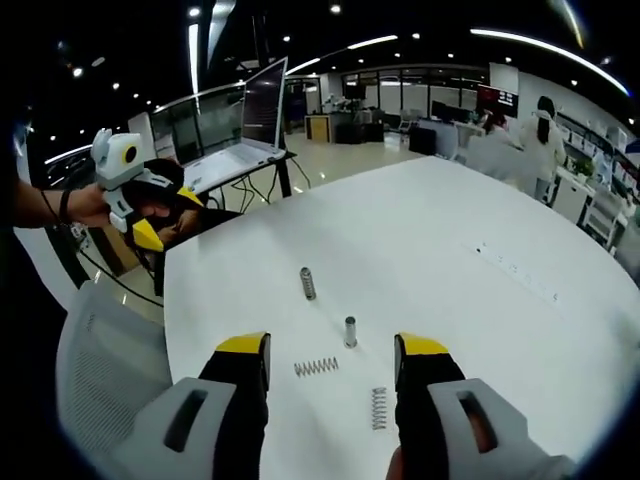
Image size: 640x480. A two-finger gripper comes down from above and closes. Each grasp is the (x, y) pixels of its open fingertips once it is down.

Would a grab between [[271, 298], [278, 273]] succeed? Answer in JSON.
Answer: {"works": false, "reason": "misses"}

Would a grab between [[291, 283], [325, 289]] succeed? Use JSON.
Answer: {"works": true}

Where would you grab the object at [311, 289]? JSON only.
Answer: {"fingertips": [[305, 299], [312, 273]]}

